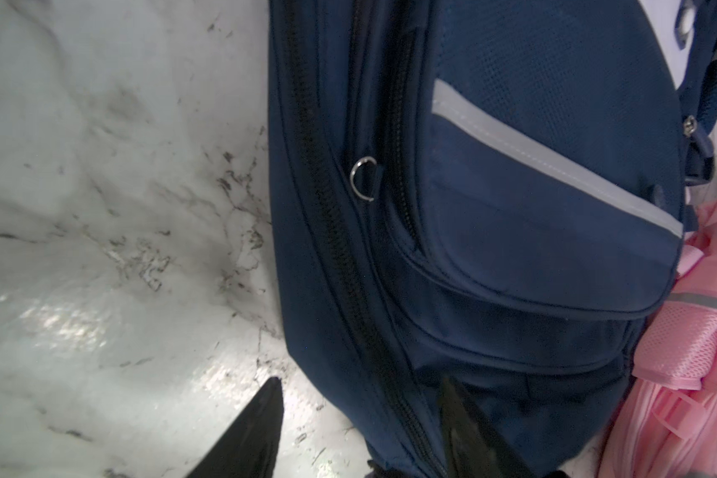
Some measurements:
Q1. remaining TCP advance to the black side zipper at (x=313, y=148)? Answer in millimeters.
A1. 41 millimetres.

Q2. I need to center on the black side zipper at (x=313, y=148). Shift left or right?
A2. Left.

Q3. In end-effector terms, how much left/right and up/down until the tool tip points at the navy backpack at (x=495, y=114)? Answer in millimeters.
A3. Right: 60 millimetres and up: 74 millimetres.

Q4. What is the projected distance from the fingertips to the navy backpack along the approach direction? Answer in millimeters.
A4. 64 millimetres.

Q5. What is the up/down distance the TCP must travel in the tool frame to align with the black side zipper at (x=313, y=148)? Answer in millimeters.
A5. Up: 66 millimetres.

